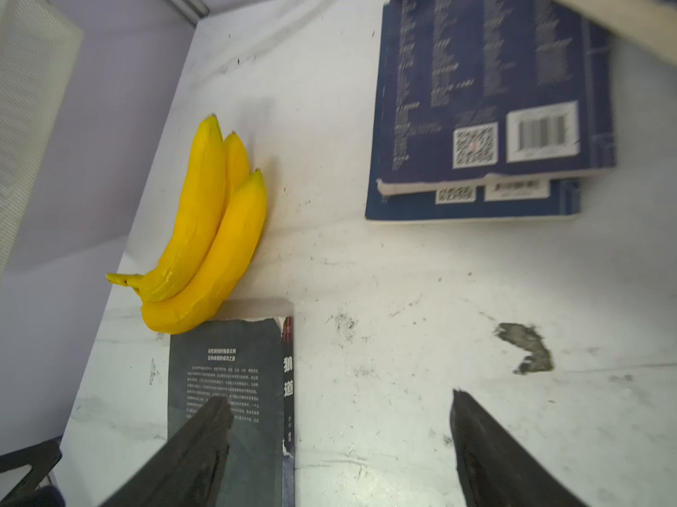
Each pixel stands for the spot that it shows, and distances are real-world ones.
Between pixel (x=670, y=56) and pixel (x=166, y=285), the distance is 366 millimetres.
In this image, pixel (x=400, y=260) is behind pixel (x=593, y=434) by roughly 64 millimetres.
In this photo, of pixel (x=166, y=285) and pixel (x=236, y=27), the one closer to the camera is pixel (x=166, y=285).
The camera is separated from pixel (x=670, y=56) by 142 millimetres.
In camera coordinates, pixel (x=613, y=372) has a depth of 147 millimetres.
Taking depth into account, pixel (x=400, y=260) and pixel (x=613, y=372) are 125 millimetres apart.
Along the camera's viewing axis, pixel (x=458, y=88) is 186 millimetres out.
